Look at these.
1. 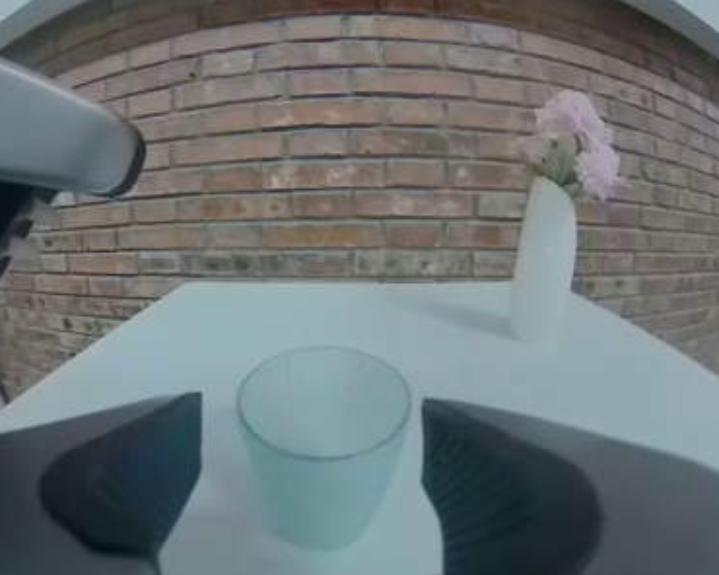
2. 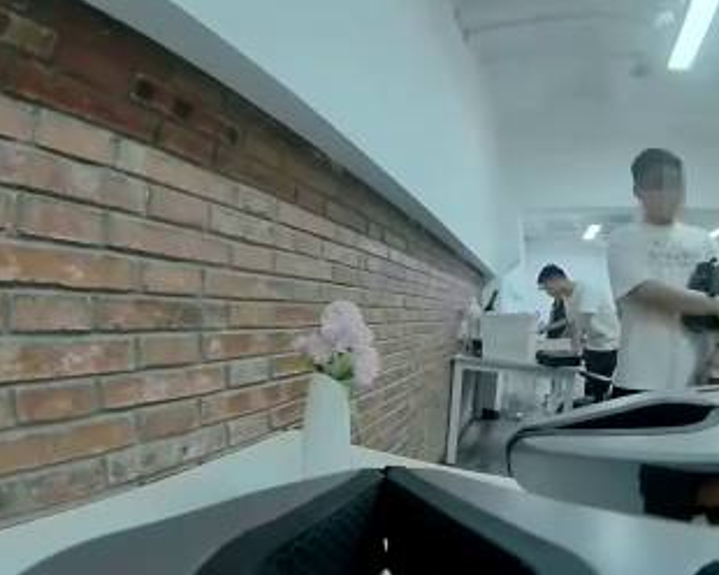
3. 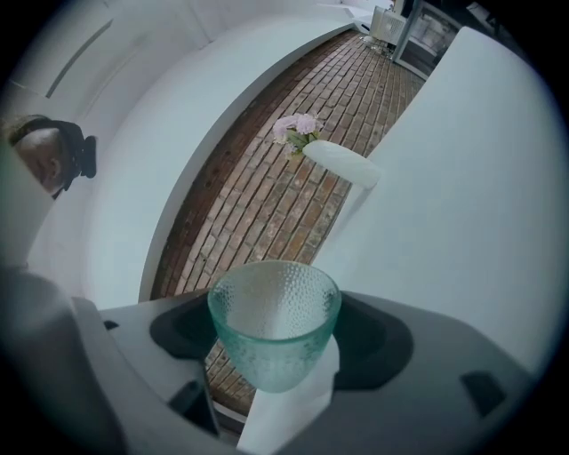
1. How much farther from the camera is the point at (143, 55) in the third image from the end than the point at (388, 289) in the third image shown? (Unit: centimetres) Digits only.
28.8
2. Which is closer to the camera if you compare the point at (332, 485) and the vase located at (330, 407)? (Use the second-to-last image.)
point at (332, 485)
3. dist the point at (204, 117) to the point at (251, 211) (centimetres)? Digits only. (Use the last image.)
54.1
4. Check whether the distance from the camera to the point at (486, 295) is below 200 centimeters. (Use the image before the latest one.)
Nope.
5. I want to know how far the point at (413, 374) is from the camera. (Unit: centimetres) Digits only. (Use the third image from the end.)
30.6
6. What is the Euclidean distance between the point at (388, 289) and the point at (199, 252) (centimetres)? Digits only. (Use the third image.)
70.8
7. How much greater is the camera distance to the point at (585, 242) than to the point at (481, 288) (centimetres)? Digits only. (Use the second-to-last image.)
60.1
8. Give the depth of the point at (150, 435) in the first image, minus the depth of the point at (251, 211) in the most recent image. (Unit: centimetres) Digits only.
-52.0
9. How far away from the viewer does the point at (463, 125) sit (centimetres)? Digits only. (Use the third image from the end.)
50.7
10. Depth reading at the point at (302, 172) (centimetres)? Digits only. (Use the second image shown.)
82.4
